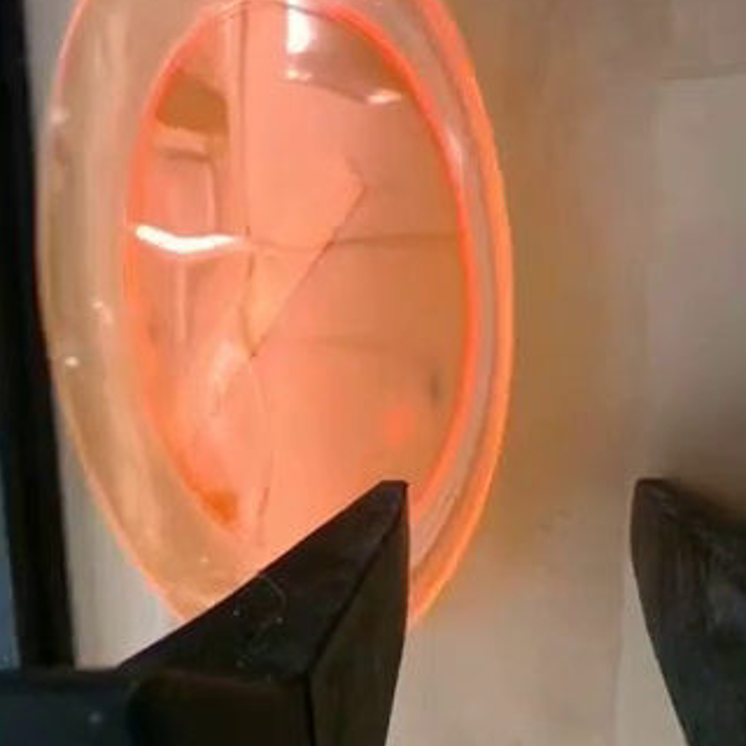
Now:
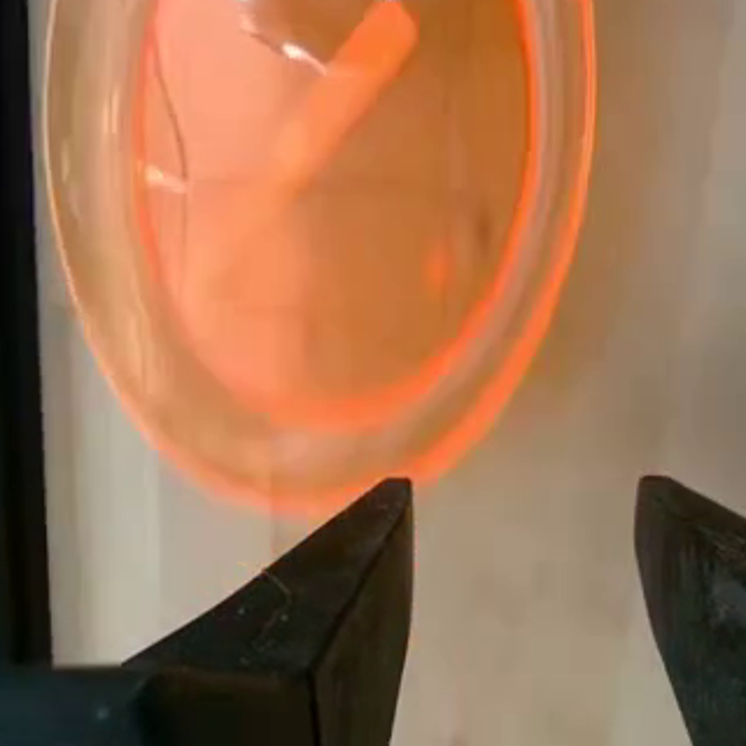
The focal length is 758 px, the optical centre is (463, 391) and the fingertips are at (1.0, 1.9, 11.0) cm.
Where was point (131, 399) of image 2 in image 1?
[129, 539]
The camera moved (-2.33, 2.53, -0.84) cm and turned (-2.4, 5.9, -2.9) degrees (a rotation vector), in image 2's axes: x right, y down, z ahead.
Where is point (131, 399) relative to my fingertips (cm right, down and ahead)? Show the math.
Same point in image 1: (129, 539)
Lens distortion: small
Without the rotation = (129, 539) rotated by (2.4, -5.9, 2.9) degrees = (27, 493)
Parallax in x = 27 - 131 = -104 px
Pixels from centre = 27 - 463 = -436 px
Depth = (focal length * move right - pixels from centre * move ahead) / parallax = (758 * (-2.33) - (-436) * (-0.84)) / (-104) = (-1766.14 - 366.24) / (-104) = -2132.38 / (-104) = 20.5 cm
Right of the camera = (x - centre x) * depth / focal length = (131 - 463) * 20.5 / 758 = -9.0 cm
Down from the camera = (y - centre y) * depth / focal length = (399 - 391) * 20.5 / 758 = 0.2 cm
From the fingertips = (right, down, depth) - fingertips = (-9.0, 0.2, 20.5) - (1.0, 1.9, 11.0) = (-10.0, -1.7, 9.5) cm
Between the fingers? no
